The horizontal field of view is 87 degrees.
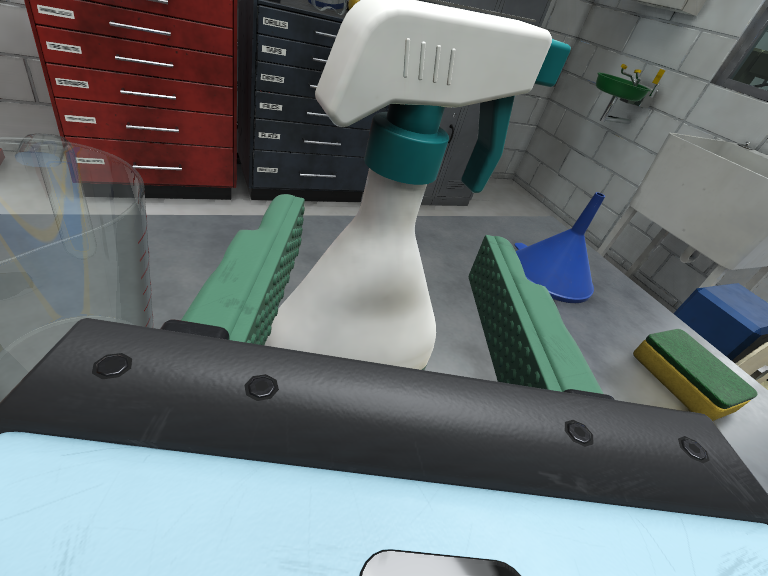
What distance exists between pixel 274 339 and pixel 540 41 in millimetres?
179

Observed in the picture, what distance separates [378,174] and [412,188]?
1.6cm

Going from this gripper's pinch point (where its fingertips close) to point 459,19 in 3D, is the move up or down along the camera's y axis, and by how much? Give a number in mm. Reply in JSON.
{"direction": "up", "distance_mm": 72}

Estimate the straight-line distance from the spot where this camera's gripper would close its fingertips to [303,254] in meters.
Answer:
0.327

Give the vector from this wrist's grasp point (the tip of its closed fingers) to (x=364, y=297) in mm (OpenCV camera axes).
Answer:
(-12, 23, 45)

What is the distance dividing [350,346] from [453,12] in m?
0.150

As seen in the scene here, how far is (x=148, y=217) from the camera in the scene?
450mm

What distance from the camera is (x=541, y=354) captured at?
100mm

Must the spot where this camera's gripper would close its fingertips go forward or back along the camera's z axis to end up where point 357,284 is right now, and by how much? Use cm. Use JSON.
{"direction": "forward", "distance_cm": 4.0}

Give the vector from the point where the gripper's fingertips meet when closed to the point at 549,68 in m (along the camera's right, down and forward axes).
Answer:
(0.064, -0.071, 0.012)

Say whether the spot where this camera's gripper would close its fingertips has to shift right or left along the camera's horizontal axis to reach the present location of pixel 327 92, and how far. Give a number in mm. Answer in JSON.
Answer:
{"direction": "left", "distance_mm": 23}

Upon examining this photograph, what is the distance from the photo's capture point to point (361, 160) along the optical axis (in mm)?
2196

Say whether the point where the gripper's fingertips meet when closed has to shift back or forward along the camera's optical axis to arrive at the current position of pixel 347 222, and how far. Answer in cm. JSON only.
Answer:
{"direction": "forward", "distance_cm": 39.1}

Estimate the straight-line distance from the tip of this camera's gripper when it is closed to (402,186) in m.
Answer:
0.031

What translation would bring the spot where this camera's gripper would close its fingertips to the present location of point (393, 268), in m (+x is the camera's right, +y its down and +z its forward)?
(0.002, 0.009, 0.040)

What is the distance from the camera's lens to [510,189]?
3208mm

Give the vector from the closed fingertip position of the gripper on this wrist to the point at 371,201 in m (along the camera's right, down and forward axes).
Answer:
(-0.008, -0.020, 0.027)

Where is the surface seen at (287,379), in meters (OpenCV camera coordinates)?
(-0.015, 0.014, 0.061)

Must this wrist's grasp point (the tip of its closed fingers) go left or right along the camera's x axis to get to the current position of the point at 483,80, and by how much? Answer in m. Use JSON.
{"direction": "right", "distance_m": 0.035}

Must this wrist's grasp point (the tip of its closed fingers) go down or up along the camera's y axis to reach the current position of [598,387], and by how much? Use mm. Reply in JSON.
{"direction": "down", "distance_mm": 42}
